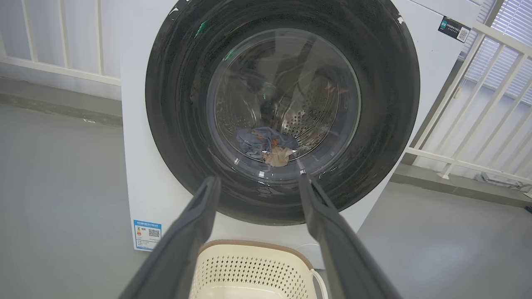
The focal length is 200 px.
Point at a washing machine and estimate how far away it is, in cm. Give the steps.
Position in the image: (316, 72)
Edge pixels: (124, 134), (414, 134)
Size in the image = 414 - 124 = 290 px
Real size ≈ 53.4 cm
Distance from the camera = focal length · real size / size in the image = 200 · 53.4 / 290 = 36.8 cm
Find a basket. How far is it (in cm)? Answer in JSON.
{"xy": [246, 269], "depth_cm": 51.1}
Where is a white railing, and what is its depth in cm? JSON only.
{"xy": [455, 159], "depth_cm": 102.3}
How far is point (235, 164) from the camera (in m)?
0.434
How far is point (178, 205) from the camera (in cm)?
45.5
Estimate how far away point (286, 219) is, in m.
0.426
